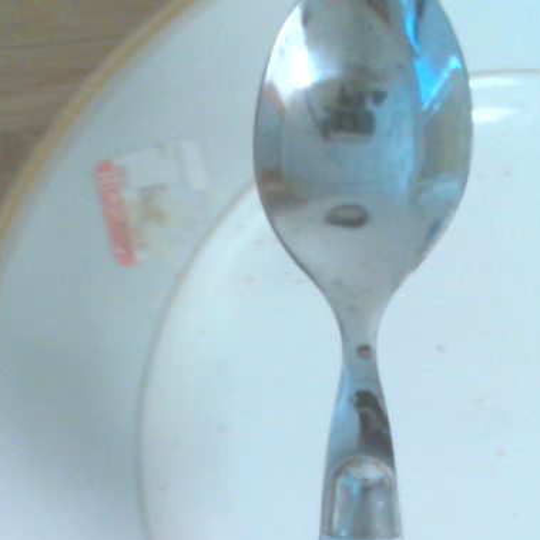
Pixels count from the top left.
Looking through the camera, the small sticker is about 0.22 meters away.
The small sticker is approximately 0.03 meters in width.
